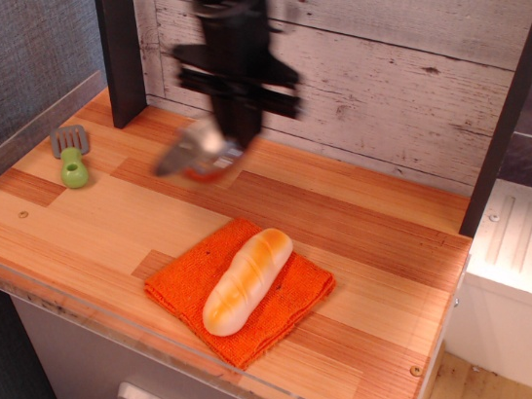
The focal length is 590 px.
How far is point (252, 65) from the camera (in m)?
0.39
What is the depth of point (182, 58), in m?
0.41
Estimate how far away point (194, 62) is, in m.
0.41
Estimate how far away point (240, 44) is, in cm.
37.1
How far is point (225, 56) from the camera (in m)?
0.38
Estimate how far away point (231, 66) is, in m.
0.39
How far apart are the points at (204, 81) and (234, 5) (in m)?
0.08
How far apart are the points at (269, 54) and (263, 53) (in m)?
0.004
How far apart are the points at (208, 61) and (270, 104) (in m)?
0.05
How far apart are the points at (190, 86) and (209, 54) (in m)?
0.05
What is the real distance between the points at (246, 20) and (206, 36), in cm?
2.8
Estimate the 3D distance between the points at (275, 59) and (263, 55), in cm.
1.0
